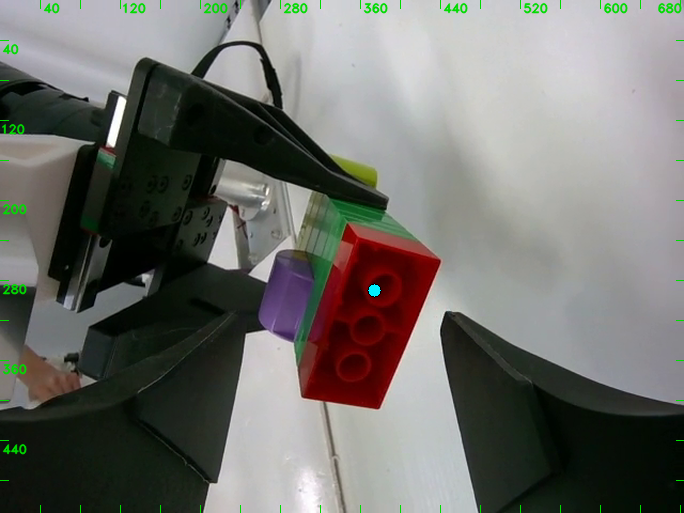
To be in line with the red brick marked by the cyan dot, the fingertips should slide 0.011 metres right.
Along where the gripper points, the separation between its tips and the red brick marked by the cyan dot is 0.006 metres.
